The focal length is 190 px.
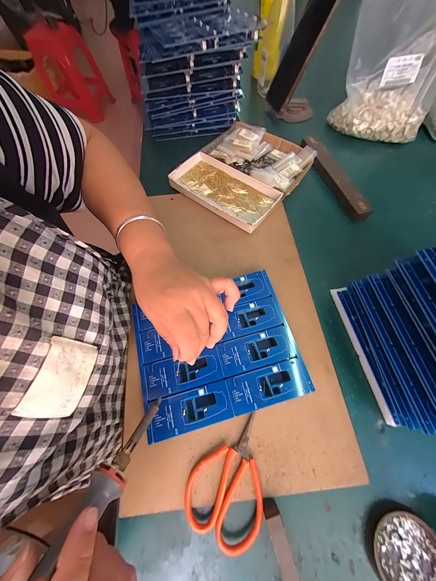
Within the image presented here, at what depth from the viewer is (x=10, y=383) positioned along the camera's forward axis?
0.138m

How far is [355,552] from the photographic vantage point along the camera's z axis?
18.6 cm

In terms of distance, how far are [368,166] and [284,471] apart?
1.964ft

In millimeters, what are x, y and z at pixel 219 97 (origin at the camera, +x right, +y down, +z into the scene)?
(3, -391, 393)

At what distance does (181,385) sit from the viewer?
0.744 ft

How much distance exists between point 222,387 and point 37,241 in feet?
0.732

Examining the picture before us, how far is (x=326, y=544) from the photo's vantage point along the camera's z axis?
0.190 meters

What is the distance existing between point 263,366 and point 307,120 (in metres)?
0.550

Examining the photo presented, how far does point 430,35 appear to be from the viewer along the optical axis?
0.972 ft

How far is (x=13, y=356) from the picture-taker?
5.55 inches

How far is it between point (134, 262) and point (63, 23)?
8.391ft

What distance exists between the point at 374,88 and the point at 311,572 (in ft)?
2.274

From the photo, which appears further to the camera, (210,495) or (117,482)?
(210,495)

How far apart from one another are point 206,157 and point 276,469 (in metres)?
0.493

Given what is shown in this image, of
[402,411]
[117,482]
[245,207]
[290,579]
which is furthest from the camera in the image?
[245,207]

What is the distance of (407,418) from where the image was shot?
0.659 feet

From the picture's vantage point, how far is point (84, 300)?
6.90 inches

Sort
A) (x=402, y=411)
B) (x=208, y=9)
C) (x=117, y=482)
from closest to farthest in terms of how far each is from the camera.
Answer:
(x=117, y=482) → (x=402, y=411) → (x=208, y=9)

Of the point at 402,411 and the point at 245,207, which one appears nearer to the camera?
the point at 402,411

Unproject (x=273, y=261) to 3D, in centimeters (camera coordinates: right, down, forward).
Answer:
(8.8, -4.6, 30.6)

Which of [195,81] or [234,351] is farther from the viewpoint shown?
[195,81]

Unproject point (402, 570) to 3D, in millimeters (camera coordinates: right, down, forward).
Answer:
(171, 259, 179)

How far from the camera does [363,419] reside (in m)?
0.228
